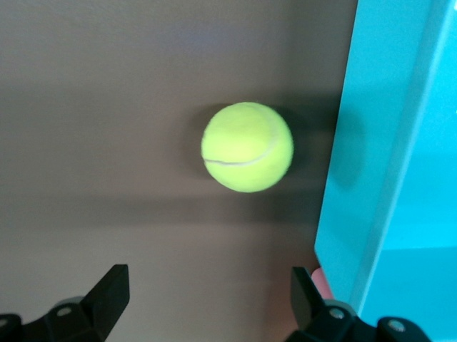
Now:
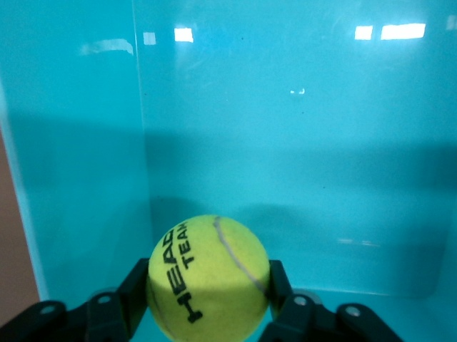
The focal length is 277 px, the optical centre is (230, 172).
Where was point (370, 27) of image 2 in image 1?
out of view
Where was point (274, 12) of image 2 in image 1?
out of view
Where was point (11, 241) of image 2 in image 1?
[184, 242]
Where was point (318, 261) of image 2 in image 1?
[441, 225]
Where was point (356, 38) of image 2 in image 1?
out of view
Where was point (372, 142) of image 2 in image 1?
out of view
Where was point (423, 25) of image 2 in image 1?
out of view
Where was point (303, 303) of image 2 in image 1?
on the gripper
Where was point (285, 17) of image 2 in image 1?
out of view
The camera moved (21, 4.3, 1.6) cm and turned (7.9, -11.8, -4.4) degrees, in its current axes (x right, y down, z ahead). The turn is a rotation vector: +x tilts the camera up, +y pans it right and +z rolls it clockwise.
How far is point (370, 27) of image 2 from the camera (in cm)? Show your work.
In image 1: out of view, so can't triangulate
Depth ≈ 17.1 cm
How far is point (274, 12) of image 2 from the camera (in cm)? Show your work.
In image 1: out of view, so can't triangulate
Depth ≈ 17.7 cm
